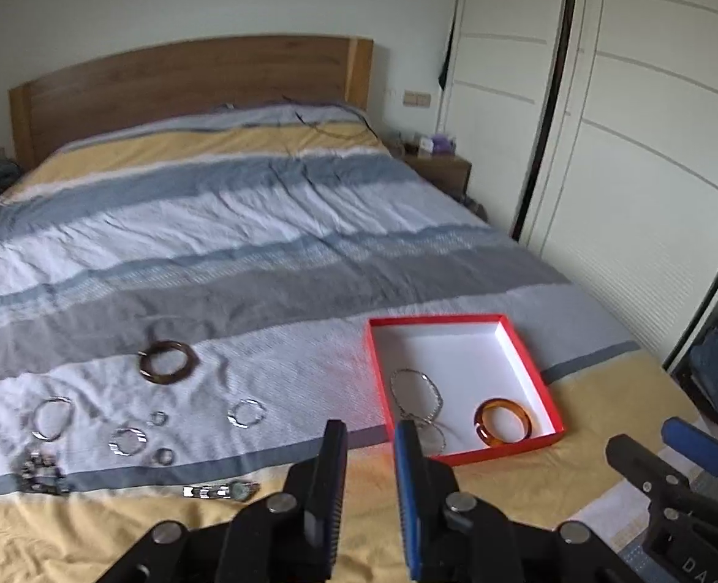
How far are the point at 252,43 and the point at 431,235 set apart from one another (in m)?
1.391

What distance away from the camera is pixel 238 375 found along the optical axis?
441 millimetres

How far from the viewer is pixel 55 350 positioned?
42.6 centimetres

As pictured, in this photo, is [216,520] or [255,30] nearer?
[216,520]

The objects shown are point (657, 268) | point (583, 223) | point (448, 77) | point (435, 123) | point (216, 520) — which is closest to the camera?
point (216, 520)

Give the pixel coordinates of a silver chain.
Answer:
(417, 395)

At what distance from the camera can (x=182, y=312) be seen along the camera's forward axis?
52.4 centimetres

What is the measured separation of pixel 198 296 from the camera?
55.7cm

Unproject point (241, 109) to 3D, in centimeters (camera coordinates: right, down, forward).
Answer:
(-52.0, -81.4, 147.5)

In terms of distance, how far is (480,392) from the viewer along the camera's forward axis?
0.449 meters

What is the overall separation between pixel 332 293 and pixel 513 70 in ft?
4.983

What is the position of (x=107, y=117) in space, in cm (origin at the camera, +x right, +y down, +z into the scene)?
(-117.3, -85.3, 133.9)

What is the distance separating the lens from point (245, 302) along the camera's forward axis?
1.813ft

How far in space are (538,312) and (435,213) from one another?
0.409m

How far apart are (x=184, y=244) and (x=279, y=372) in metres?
0.403

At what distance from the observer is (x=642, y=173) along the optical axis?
0.961 meters

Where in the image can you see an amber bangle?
(505, 422)

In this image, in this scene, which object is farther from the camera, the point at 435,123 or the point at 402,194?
the point at 435,123

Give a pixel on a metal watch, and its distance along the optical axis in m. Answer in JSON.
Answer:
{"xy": [223, 491], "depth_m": 0.315}

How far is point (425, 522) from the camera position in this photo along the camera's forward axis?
0.072 meters
